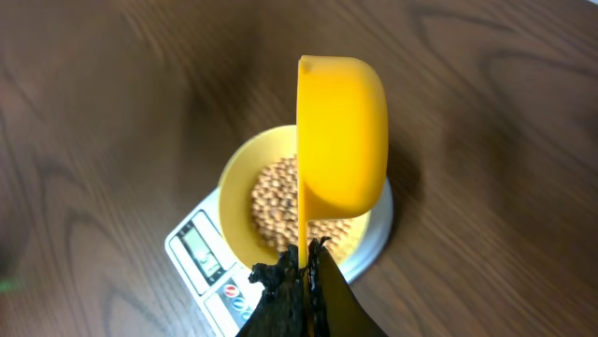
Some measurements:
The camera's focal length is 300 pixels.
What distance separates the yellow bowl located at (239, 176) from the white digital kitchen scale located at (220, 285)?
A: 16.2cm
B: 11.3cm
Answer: B: 11.3cm
